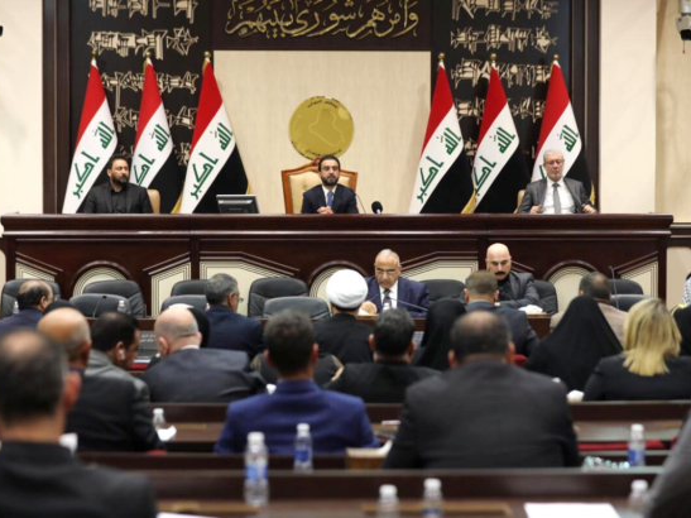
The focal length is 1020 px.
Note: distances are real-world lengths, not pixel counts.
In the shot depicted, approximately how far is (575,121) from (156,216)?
4358 millimetres

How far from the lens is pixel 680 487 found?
6.40 ft

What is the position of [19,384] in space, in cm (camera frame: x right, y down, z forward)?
(-59, 23, 186)

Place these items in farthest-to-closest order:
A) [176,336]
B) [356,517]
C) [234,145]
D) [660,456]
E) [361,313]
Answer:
[234,145] → [361,313] → [176,336] → [660,456] → [356,517]

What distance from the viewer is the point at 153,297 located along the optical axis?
27.6 feet

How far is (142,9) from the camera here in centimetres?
1053

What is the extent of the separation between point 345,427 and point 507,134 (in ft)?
23.9

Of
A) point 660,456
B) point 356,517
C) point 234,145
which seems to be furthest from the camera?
point 234,145

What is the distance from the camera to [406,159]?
10.7 meters

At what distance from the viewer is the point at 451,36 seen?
1062cm

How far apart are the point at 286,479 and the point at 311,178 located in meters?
7.23

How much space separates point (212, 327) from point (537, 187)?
4453 mm

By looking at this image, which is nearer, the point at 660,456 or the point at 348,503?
the point at 348,503

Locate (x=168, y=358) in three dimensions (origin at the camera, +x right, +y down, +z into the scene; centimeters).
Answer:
(-72, 40, 416)

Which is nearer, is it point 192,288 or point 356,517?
point 356,517

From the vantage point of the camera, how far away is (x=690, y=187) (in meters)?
10.9

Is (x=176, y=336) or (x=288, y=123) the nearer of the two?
(x=176, y=336)

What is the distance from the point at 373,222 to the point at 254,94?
9.61 feet

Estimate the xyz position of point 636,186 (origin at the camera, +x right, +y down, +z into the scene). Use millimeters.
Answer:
(2909, -727, 10279)

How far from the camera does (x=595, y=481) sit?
8.41 ft

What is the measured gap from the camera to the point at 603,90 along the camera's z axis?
33.8 ft

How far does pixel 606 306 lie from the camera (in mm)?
5459

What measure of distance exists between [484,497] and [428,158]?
7.58 metres
